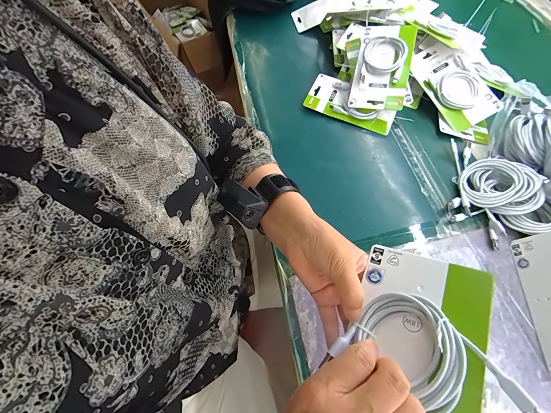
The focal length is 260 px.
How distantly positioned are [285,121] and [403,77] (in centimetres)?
24.0

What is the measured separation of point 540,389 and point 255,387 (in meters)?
0.389

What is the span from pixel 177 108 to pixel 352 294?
24.4cm

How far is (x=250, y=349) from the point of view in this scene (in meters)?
0.521

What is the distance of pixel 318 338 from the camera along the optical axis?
0.342 meters

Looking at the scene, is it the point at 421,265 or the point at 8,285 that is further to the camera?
the point at 421,265

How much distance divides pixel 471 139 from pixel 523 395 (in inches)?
18.48

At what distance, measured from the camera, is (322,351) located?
33.4 centimetres

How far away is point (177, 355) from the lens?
255mm

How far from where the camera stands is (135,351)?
188 mm

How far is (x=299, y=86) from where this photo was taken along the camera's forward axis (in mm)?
585

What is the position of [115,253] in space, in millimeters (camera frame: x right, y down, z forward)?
(-113, 33, 184)

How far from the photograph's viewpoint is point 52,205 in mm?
146

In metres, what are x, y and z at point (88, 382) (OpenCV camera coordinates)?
(-0.114, 0.107, 0.159)

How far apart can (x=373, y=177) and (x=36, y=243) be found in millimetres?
459

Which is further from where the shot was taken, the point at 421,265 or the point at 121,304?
the point at 421,265

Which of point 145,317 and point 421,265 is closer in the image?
point 145,317

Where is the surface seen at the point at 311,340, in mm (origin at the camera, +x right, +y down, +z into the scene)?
(48, 174, 340)

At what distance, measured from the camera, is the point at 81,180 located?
160 mm

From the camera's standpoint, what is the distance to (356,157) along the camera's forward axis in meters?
0.492

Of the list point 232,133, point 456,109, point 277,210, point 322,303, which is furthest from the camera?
point 456,109

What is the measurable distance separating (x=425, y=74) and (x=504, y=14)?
1.821 ft

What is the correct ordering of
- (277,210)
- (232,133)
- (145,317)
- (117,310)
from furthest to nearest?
(232,133), (277,210), (145,317), (117,310)
